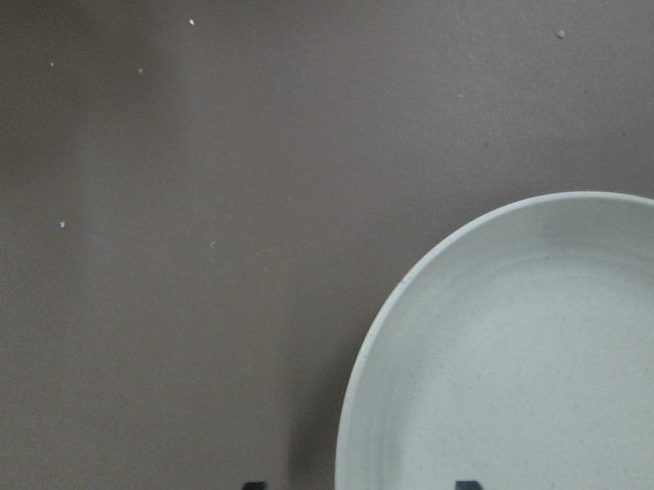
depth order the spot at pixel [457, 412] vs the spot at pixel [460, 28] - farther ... spot at pixel [460, 28]
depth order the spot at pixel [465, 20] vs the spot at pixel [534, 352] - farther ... spot at pixel [465, 20]
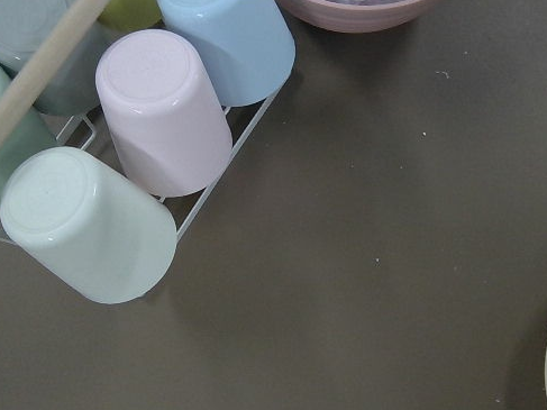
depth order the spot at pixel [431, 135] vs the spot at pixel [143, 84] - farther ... spot at pixel [431, 135]
